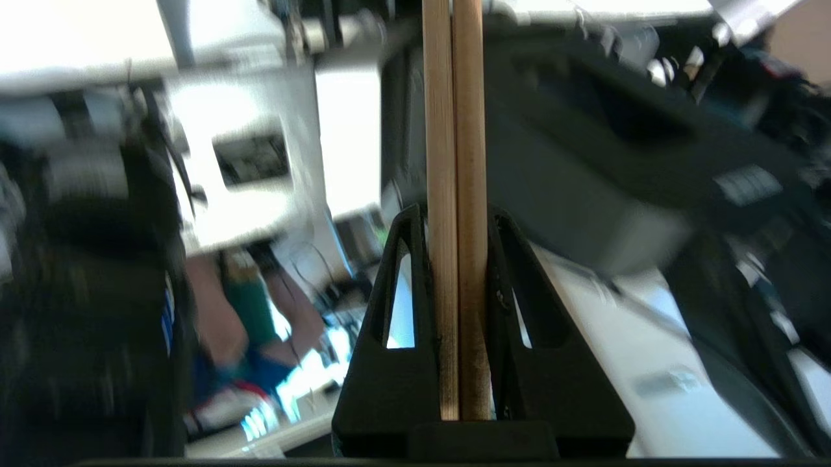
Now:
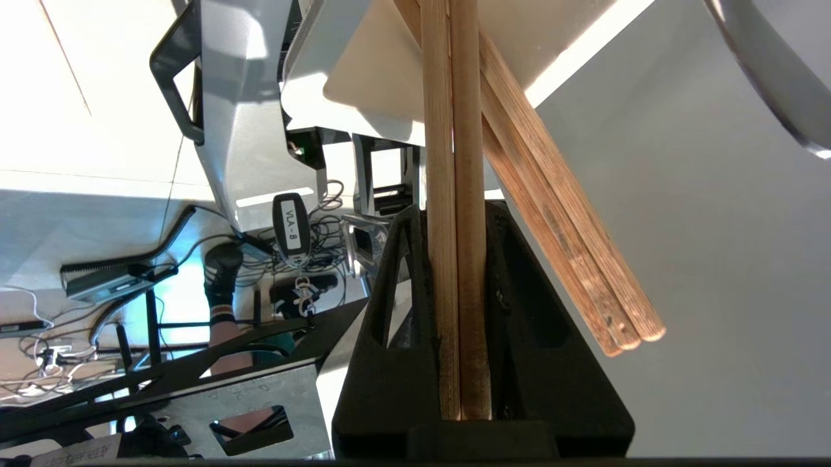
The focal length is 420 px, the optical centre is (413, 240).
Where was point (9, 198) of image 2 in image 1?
out of view
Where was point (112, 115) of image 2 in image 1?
out of view
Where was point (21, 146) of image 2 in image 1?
out of view
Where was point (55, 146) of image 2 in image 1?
out of view
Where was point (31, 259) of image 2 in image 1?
out of view
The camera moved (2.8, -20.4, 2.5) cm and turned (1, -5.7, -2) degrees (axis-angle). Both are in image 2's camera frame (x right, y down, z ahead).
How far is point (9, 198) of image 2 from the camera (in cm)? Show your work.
Same point in image 1: out of view, so can't triangulate
Depth ≈ 83.5 cm
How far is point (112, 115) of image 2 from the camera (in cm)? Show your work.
Same point in image 1: out of view, so can't triangulate
Depth ≈ 73.9 cm
